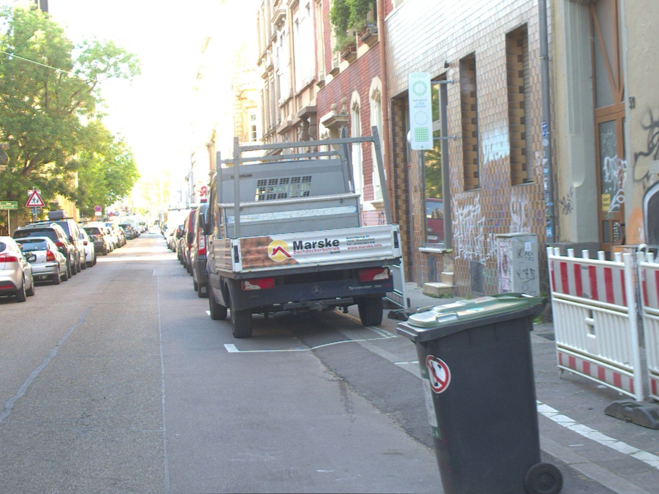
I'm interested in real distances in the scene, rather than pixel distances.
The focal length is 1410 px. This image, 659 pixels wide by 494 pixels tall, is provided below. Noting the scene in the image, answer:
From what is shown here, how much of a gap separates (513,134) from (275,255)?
407cm

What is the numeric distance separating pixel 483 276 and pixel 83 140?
57888mm

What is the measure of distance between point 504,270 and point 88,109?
183 ft

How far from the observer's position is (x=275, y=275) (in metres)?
17.3

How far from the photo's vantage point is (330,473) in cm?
854

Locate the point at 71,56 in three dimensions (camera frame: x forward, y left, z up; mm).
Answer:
(72690, 13361, 9793)

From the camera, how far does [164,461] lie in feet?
29.2

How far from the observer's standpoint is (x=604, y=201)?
16008 mm

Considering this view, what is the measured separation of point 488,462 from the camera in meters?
7.24

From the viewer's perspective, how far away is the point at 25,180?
76.3 meters

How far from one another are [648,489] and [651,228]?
6.92 m

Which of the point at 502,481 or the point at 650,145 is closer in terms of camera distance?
the point at 502,481

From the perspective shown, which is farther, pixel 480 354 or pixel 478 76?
pixel 478 76

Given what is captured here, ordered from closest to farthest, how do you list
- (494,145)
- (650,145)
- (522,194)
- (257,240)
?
(650,145) < (257,240) < (522,194) < (494,145)

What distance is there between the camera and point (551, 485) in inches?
284

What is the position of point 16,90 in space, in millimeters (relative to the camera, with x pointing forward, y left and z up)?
(71806, 16007, 7953)

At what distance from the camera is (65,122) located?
7165 centimetres

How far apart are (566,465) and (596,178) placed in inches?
330

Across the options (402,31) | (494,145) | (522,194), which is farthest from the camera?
(402,31)

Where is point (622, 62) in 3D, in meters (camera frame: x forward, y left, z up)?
(15.42, -3.19, 2.00)

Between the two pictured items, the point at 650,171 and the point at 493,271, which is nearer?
the point at 650,171

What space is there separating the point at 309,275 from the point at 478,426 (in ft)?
41.9

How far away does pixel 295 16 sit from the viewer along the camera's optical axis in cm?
4758
